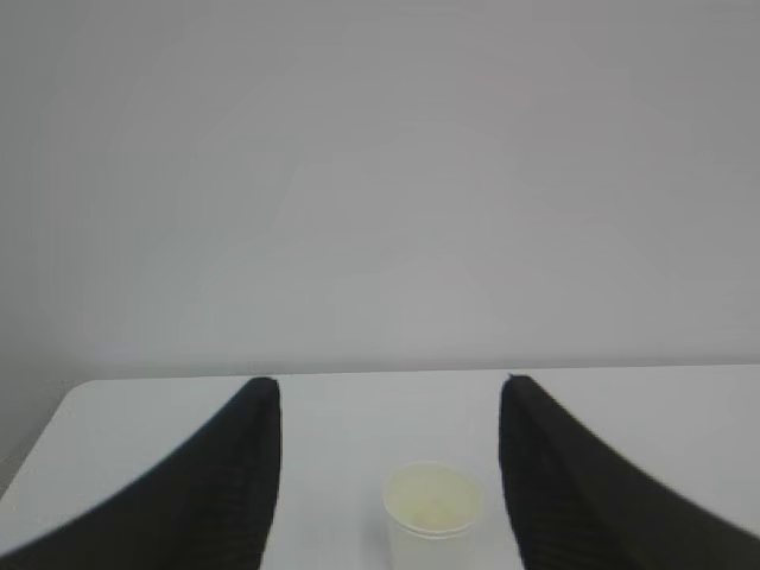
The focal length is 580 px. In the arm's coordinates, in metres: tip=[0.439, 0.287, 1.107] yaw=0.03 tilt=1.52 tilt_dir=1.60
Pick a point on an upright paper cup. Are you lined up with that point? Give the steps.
Upright paper cup: at (434, 514)
Where the gripper would land if lowered straight down: below the picture
Offset right in the picture ≈ 0.065 m
Offset up in the picture ≈ 0.253 m
Picture right, in the arm's axes = (cos(yaw), sin(yaw)) = (cos(0.03), sin(0.03)) = (1.000, 0.030)
Picture up, in the arm's axes = (-sin(yaw), cos(yaw)) = (-0.030, 1.000)
Move = offset right · picture right + offset up · picture up = 0.065 · (1.000, 0.030) + 0.253 · (-0.030, 1.000) = (0.057, 0.255) m
Goal = tip + move = (0.439, 0.287) + (0.057, 0.255) = (0.496, 0.542) m
Distance to move = √(0.057² + 0.255²) = 0.261 m
Lined up (within 0.02 m)? 0.261 ≥ 0.02, so no
